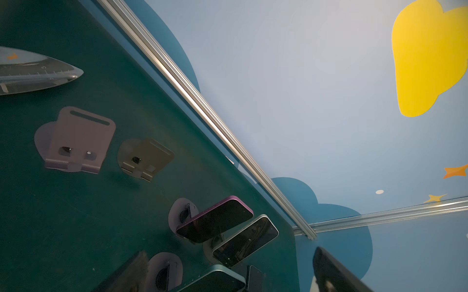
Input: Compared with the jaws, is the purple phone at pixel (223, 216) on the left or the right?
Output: Left
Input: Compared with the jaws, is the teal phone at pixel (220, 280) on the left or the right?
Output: Left
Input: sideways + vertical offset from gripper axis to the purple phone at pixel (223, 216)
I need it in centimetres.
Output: Left: 1.0 centimetres, down: 12.5 centimetres
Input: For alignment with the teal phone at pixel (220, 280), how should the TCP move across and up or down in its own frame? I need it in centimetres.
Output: Left: 1.2 centimetres, down: 13.8 centimetres
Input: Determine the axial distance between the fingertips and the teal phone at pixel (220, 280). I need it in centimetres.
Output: 6.7 centimetres
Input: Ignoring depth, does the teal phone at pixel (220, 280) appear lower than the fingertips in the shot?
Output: Yes
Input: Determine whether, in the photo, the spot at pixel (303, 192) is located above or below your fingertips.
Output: Above
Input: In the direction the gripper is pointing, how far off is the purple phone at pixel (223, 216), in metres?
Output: 0.162 metres
